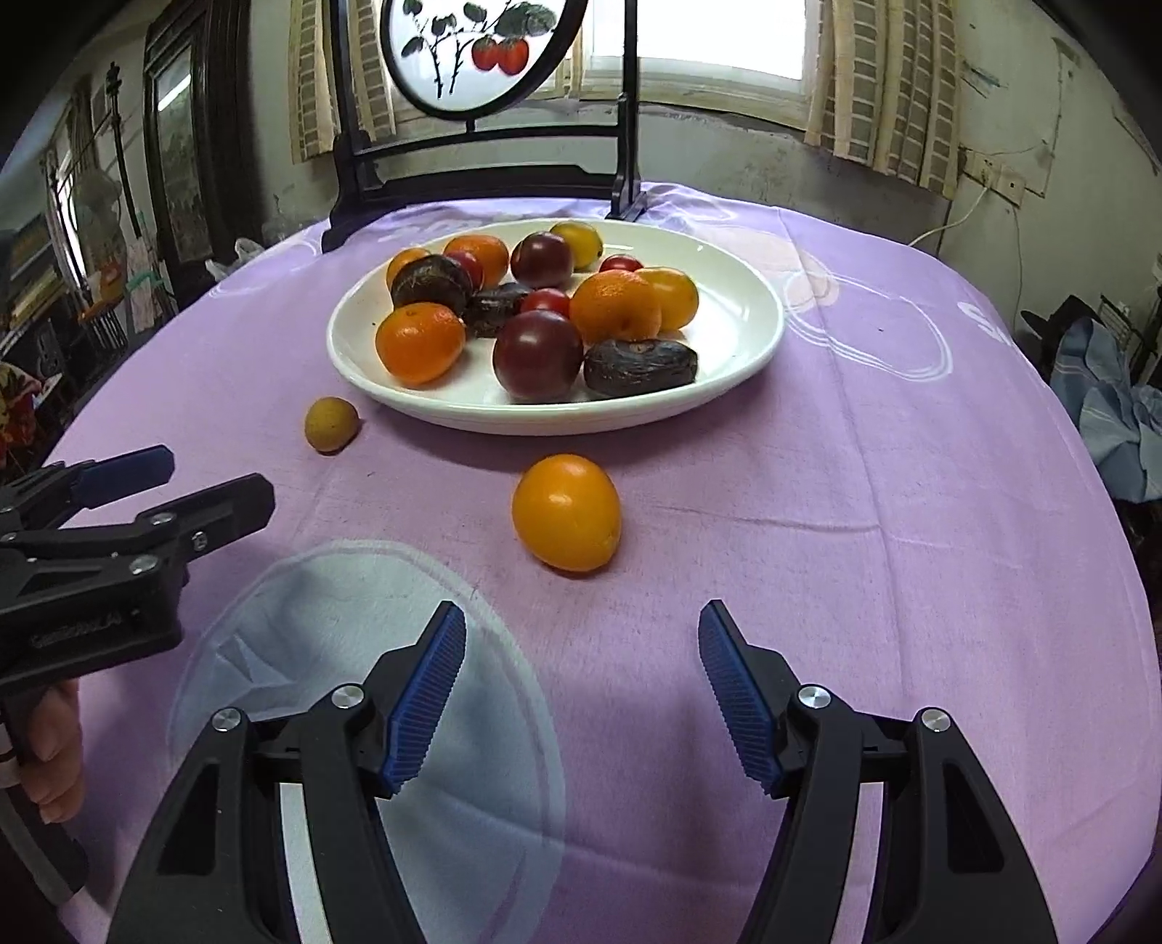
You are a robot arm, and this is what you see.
If the small orange at 567,513 drifted to the left in the image, would it gain clearance from the small yellow-brown fruit at 332,424?

no

Suppose the small yellow-brown fruit at 332,424 and the small orange at 567,513 switched positions. On which side of the small orange at 567,513 would the small yellow-brown fruit at 332,424 then be, left or right?

right

